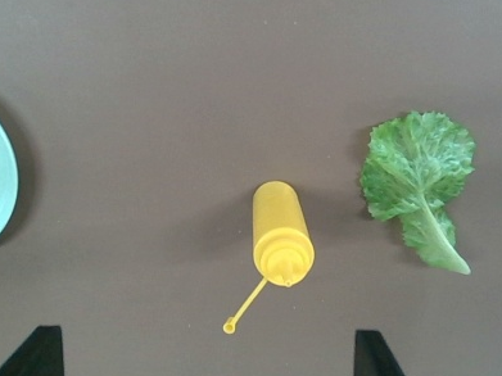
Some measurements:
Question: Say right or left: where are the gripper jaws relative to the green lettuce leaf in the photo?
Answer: left

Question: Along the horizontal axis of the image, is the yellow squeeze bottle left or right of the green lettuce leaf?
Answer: left

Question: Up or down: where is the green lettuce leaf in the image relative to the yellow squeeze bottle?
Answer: up

